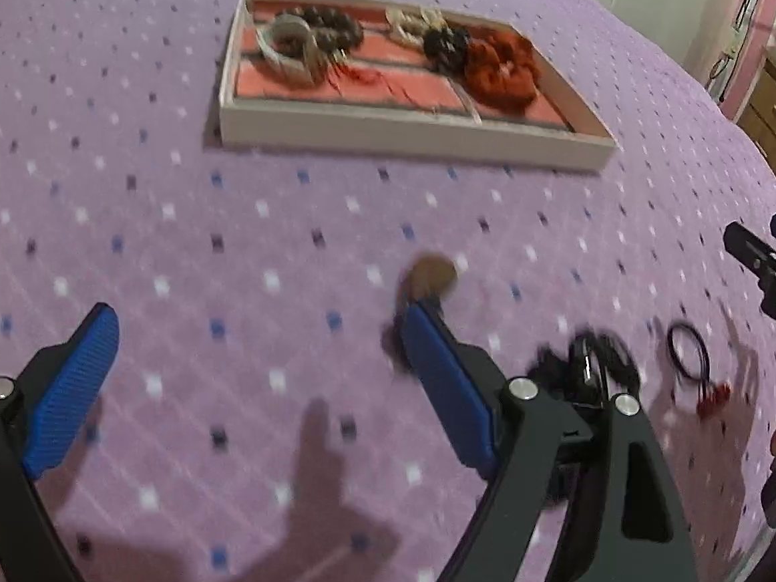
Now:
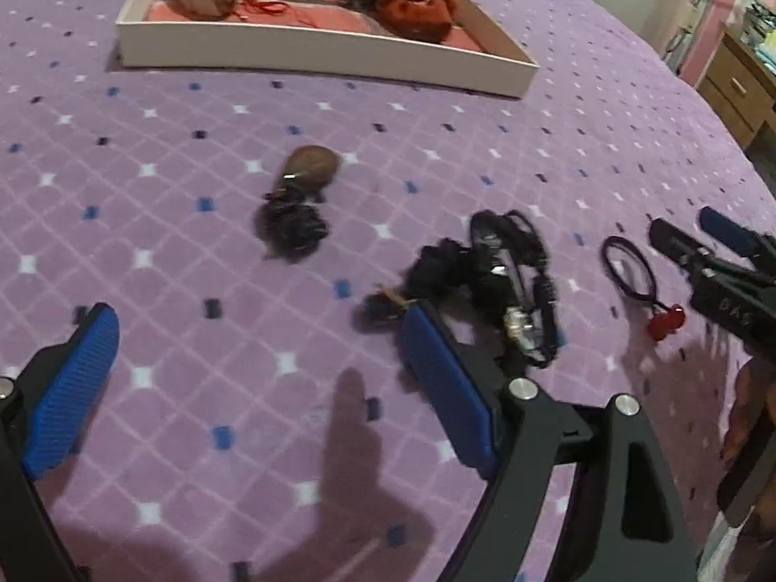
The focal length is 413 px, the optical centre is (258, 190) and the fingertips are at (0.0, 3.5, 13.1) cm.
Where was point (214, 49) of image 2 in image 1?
[319, 131]
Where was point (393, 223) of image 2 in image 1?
[502, 332]
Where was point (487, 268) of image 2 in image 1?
[582, 380]
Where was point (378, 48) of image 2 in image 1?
[479, 134]
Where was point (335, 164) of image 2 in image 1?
[453, 274]
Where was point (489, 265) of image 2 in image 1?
[582, 371]
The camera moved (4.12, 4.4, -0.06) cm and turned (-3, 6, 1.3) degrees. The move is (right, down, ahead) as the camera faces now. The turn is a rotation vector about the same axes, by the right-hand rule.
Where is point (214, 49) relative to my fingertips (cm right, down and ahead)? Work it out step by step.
Match in image 1: (319, 131)
Lens distortion: too large to triangulate
Estimated depth ~ 26.3 cm
Right of the camera ~ -2.9 cm
Down from the camera ~ -9.4 cm
Offset = (right, down, depth) - fingertips = (-2.9, -9.4, 26.3) - (0.0, 3.5, 13.1) = (-2.9, -12.9, 13.2) cm
Between the fingers? no
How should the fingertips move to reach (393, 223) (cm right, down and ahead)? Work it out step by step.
Match in image 1: (502, 332)
Lens distortion: too large to triangulate
Estimated depth ~ 19.0 cm
Right of the camera ~ 6.4 cm
Down from the camera ~ 1.6 cm
Offset = (right, down, depth) - fingertips = (6.4, 1.6, 19.0) - (0.0, 3.5, 13.1) = (6.4, -1.9, 5.9) cm
Between the fingers? no
